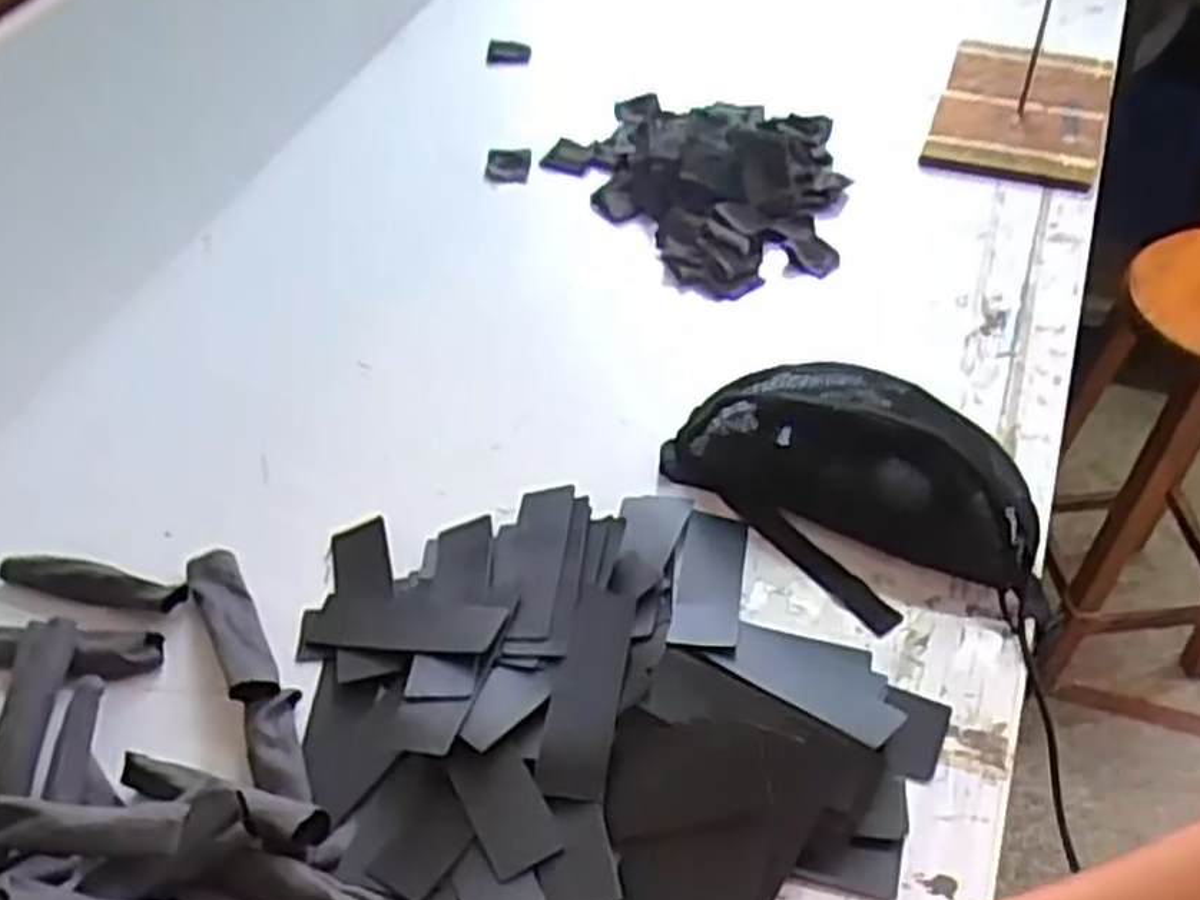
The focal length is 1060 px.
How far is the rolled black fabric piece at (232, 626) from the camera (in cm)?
76.5
